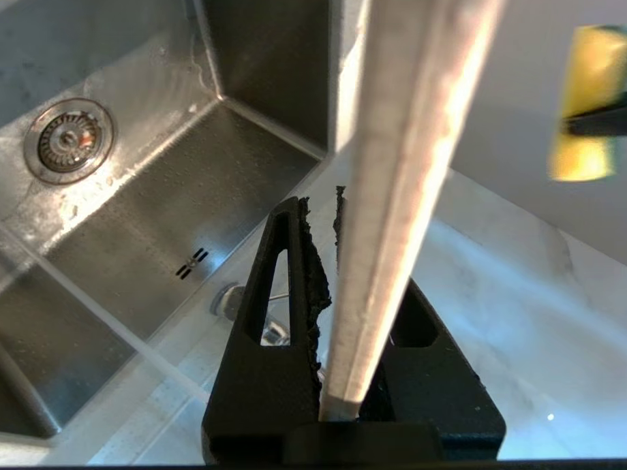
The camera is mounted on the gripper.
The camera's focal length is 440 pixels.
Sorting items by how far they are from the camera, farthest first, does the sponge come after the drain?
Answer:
yes
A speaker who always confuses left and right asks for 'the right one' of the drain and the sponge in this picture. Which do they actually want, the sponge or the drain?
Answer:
the drain
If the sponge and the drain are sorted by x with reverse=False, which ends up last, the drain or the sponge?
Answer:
the sponge
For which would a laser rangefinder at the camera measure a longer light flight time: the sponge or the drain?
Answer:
the drain
